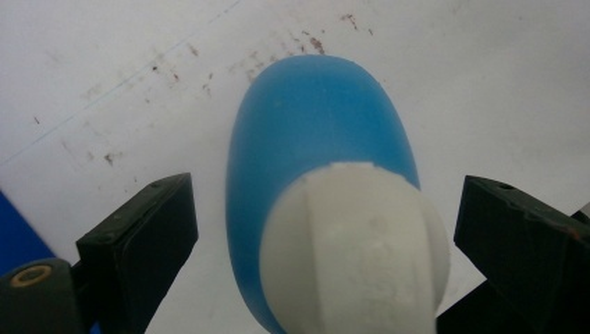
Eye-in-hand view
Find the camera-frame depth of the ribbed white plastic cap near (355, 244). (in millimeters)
about 44 millimeters

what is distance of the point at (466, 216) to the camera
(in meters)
about 0.092 meters

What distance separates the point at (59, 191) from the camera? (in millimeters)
about 225 millimeters

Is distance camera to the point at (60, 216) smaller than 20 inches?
yes

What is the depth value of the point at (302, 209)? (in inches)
about 2.0 inches

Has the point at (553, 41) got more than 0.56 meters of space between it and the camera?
no

